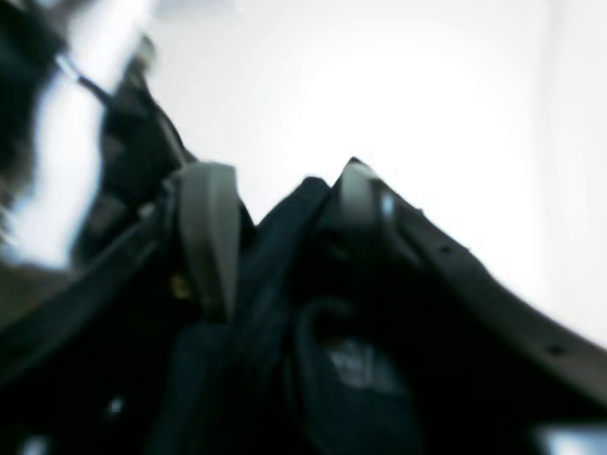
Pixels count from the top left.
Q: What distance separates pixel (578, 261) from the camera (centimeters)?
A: Close to 23.0 centimeters.
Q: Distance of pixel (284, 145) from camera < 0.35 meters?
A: Yep.
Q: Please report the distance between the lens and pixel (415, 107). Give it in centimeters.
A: About 27.8 centimeters from the camera.
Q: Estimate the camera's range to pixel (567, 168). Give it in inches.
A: Its depth is about 10.3 inches.
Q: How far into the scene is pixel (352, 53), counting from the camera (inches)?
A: Somewhere near 11.8 inches.
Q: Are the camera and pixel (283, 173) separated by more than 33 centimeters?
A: Nope.
